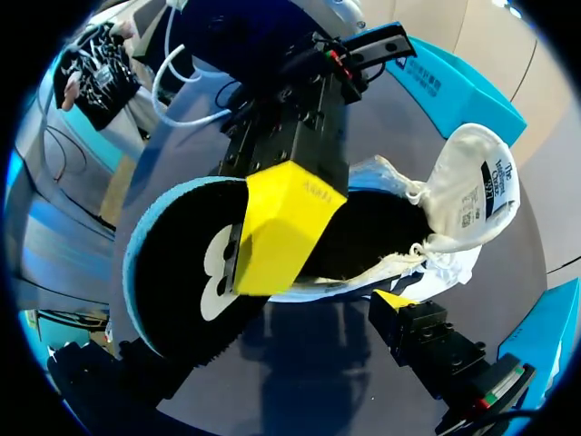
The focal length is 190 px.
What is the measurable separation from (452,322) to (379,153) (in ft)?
0.865

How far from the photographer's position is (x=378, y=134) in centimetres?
27.6

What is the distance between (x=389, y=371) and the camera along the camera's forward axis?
15.0 cm

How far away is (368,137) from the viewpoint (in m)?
0.273

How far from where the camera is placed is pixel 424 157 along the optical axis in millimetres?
259

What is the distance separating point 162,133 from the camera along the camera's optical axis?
30.9 cm

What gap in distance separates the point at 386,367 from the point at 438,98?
46.9 cm

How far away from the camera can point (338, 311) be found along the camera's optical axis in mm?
183

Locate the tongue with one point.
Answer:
(477, 181)

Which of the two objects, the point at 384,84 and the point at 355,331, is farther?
the point at 384,84

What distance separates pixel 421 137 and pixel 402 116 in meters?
0.062

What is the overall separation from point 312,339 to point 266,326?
1.98 inches

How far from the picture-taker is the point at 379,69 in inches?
15.56

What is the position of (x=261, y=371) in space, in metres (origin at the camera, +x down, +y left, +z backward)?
(0.160, 0.045, -0.157)

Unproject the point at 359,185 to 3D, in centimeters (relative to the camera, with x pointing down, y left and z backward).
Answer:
(-2.7, -4.1, -13.4)

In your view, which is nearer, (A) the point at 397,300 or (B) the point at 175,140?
(A) the point at 397,300

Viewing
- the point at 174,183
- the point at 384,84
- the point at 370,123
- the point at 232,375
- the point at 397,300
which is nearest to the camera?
the point at 397,300

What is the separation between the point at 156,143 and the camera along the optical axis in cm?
29.7
